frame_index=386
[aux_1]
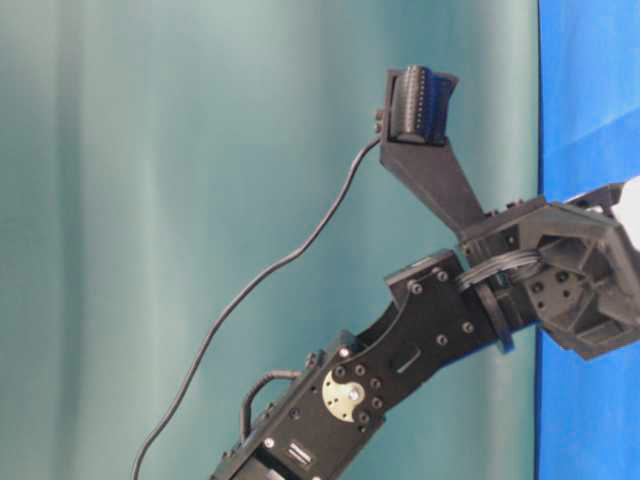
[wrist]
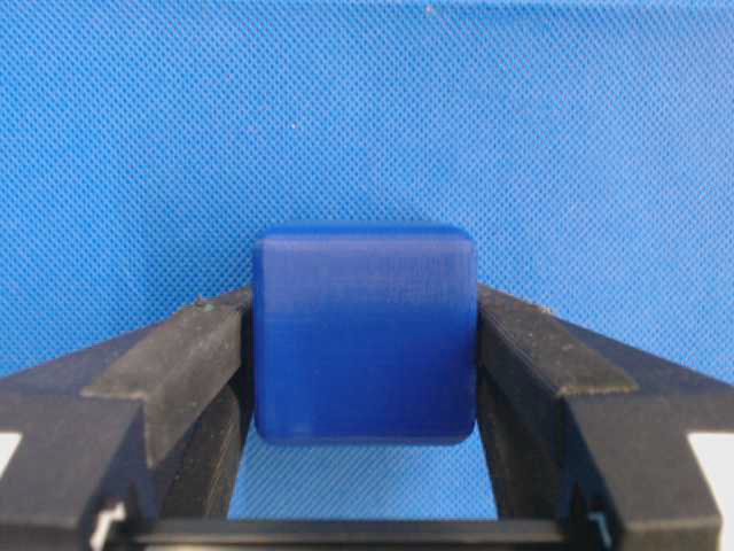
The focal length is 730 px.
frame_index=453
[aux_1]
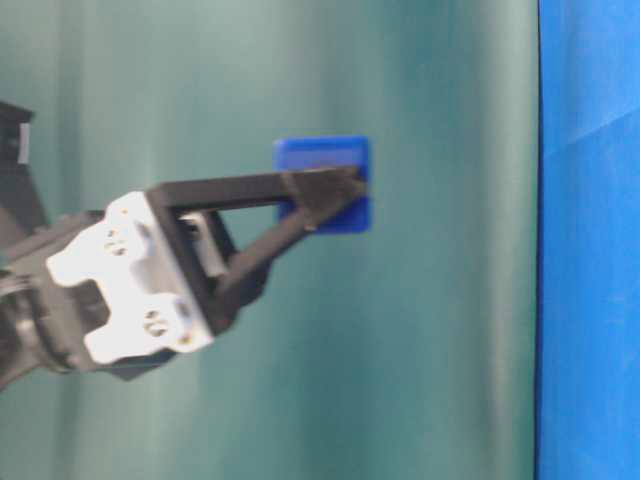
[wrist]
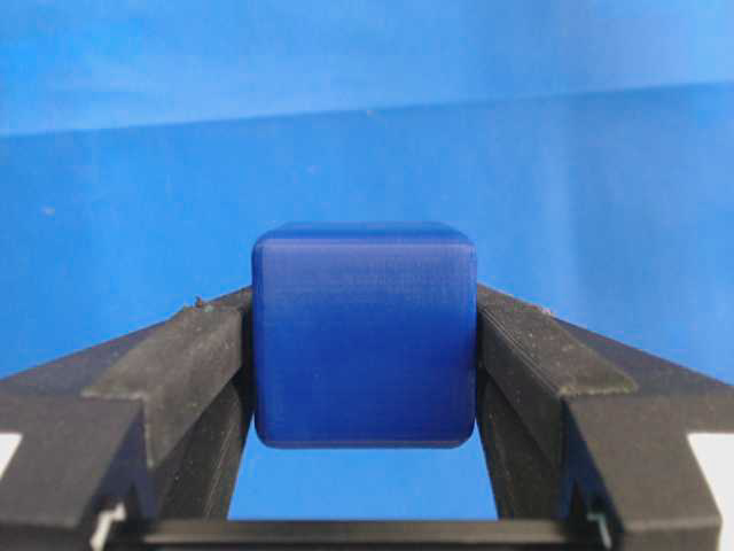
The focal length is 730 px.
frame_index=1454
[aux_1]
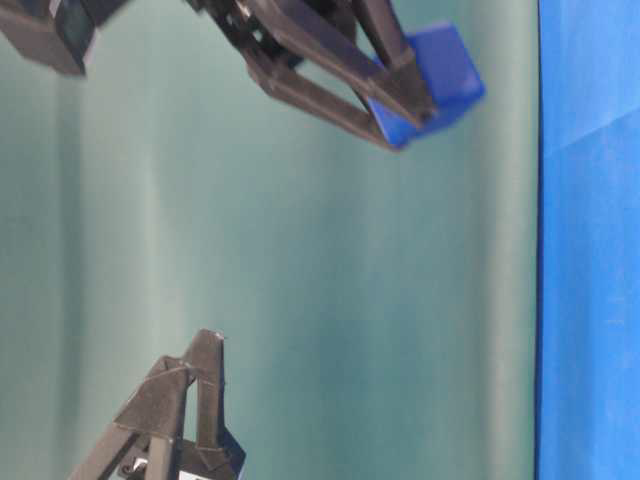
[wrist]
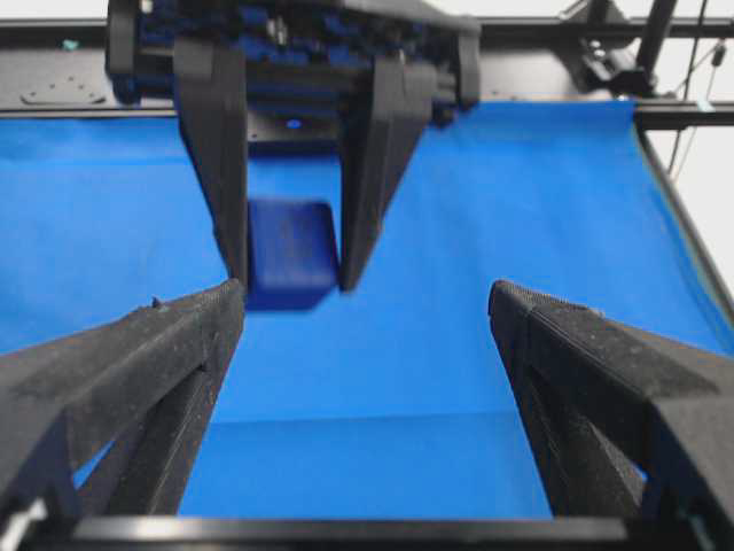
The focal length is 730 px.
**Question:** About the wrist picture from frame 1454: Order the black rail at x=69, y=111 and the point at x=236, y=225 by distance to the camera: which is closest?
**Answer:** point at x=236, y=225

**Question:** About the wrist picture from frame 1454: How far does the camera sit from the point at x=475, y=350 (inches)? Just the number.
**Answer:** 19.8

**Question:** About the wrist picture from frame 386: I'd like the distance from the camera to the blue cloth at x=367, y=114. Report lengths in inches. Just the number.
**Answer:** 5.4

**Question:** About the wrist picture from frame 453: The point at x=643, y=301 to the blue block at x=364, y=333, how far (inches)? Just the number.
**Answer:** 11.0

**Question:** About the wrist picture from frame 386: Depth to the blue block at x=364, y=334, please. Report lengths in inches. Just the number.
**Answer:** 5.0

